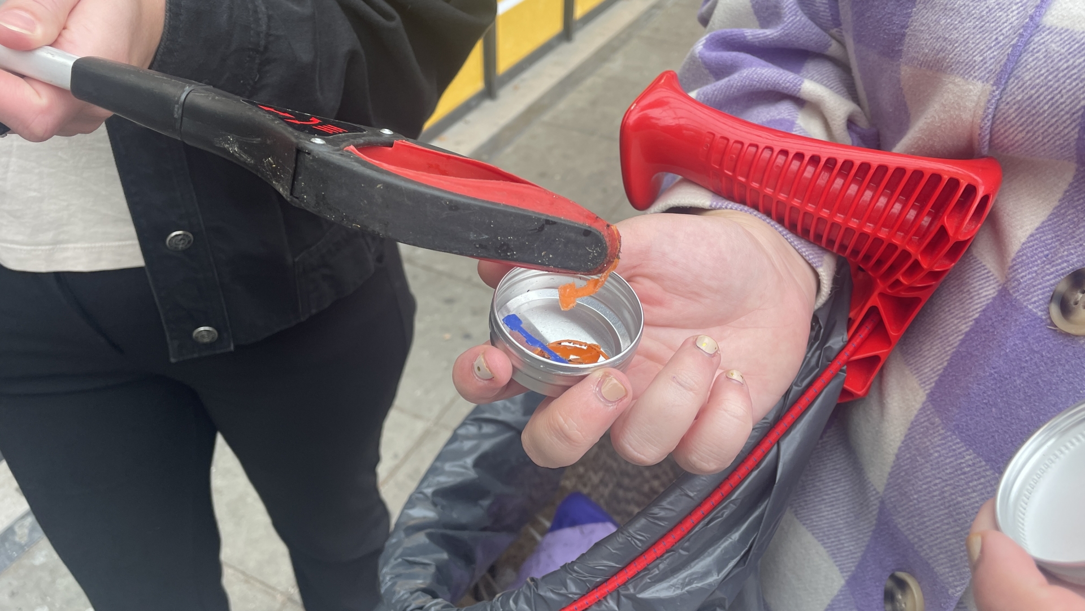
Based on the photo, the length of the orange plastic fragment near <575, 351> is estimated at 2.6 centimeters.
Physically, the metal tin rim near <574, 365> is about 4.6 centimeters in length.
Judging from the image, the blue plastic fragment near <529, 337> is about 2.8 centimeters long.
